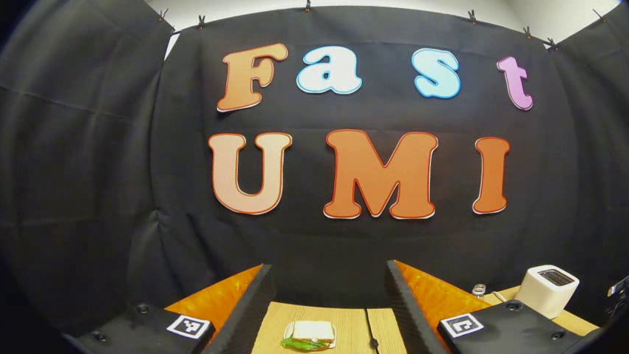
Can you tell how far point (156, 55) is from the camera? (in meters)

0.817 m

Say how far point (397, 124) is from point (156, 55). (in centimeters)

116.0 cm

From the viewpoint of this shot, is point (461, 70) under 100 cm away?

yes

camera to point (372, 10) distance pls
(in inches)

30.2 in

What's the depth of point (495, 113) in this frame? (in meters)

0.652 m

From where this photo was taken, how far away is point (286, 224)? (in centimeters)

77.6 cm

